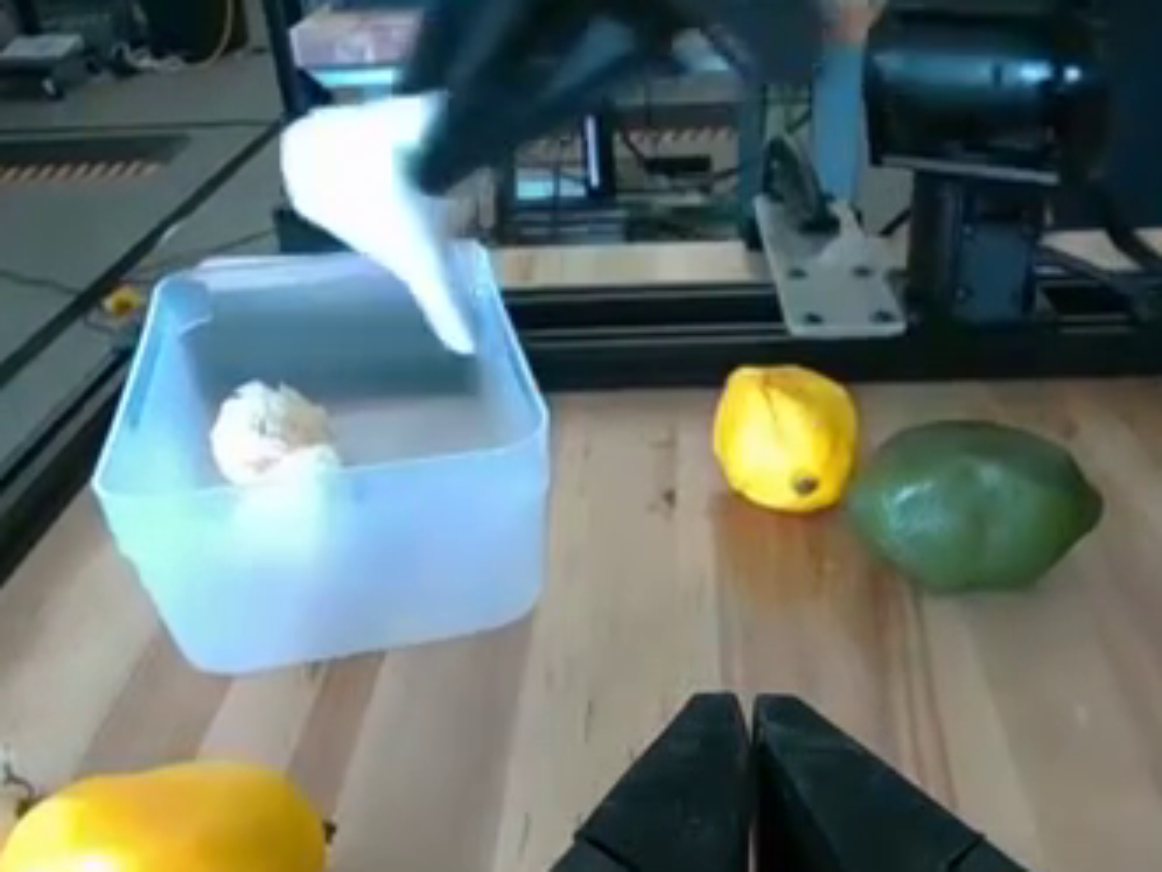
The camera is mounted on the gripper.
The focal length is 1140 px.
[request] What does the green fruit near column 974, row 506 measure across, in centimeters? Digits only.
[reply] 6.1
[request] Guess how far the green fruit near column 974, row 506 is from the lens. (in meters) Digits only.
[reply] 0.338
